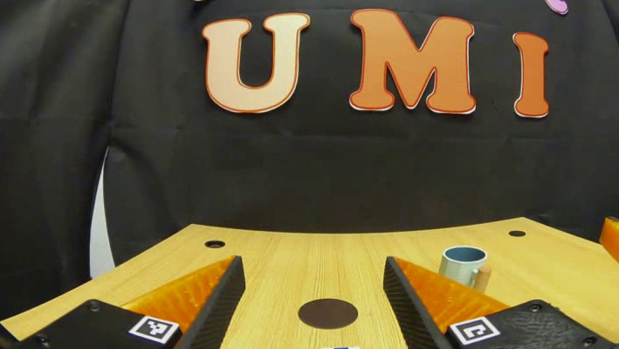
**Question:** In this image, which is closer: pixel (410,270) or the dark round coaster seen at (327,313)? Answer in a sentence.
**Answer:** Of the two, pixel (410,270) and the dark round coaster seen at (327,313), the one nearest the camera is pixel (410,270).

